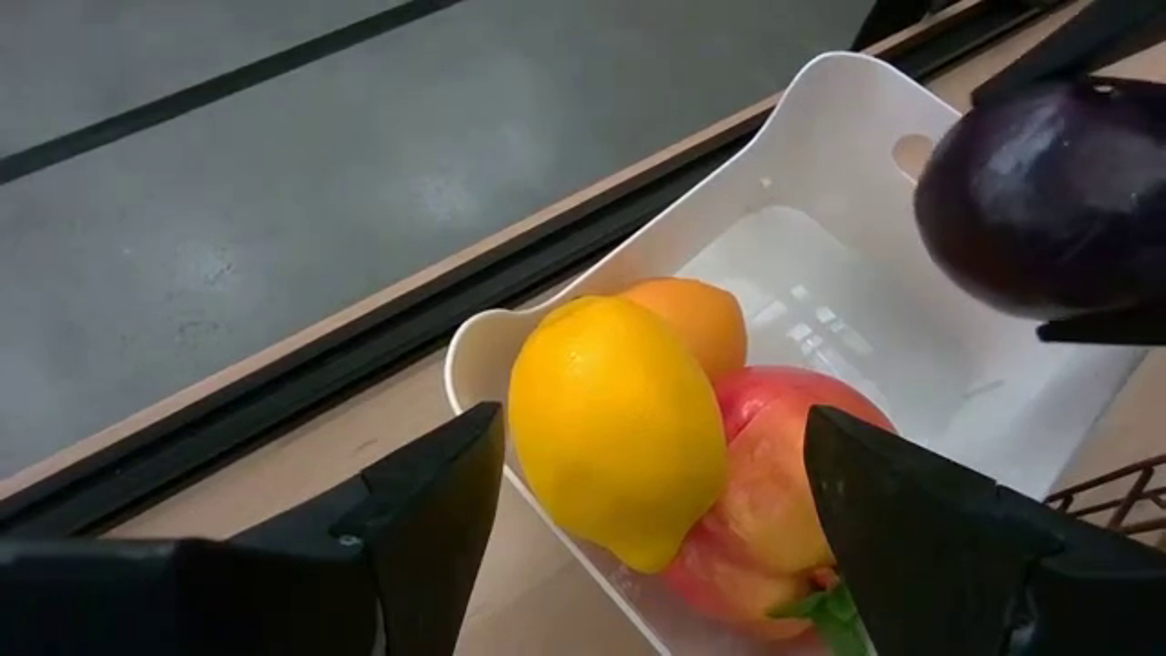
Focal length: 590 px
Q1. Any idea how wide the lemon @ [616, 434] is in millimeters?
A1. 60

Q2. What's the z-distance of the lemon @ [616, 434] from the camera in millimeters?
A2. 131

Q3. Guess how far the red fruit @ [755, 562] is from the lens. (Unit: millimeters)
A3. 149

